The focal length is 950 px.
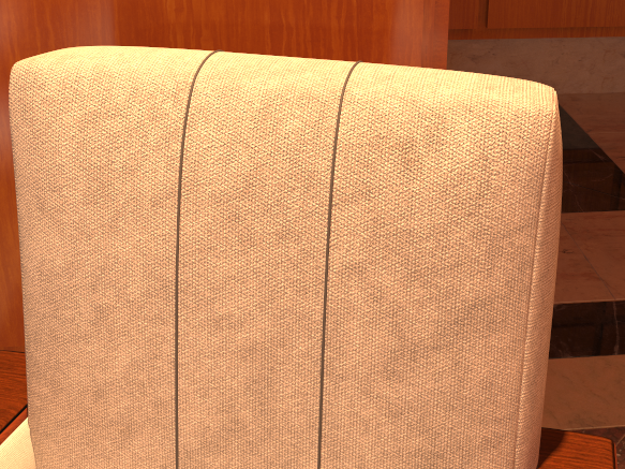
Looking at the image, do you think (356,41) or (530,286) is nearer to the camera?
(530,286)

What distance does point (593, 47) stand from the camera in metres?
3.73

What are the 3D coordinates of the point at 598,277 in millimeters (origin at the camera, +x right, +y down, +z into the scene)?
(750, 113, 2474)

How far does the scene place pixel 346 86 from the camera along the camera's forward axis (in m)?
0.87

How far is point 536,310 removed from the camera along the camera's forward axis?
2.92ft

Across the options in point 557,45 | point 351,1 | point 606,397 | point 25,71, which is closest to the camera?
point 25,71

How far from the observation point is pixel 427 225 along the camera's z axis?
2.79ft

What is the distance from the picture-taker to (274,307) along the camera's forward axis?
2.97 feet

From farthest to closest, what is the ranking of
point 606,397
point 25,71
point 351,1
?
point 606,397 > point 351,1 > point 25,71

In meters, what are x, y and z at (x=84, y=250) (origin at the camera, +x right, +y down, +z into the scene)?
(-0.22, 0.01, 0.95)

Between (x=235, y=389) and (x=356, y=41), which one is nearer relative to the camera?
(x=235, y=389)

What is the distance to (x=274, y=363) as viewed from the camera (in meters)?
0.92

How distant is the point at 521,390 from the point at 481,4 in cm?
292

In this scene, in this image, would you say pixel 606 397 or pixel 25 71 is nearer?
pixel 25 71

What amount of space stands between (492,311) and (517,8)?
294 centimetres

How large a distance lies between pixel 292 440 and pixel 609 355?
4.61 feet

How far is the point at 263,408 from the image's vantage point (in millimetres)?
940

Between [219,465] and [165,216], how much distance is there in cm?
26

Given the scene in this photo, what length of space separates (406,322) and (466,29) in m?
2.94

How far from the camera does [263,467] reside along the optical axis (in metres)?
0.96

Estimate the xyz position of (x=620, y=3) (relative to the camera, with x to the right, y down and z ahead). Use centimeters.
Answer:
(121, -90, 361)

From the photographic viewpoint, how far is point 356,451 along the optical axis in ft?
3.06

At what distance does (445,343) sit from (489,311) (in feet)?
0.17
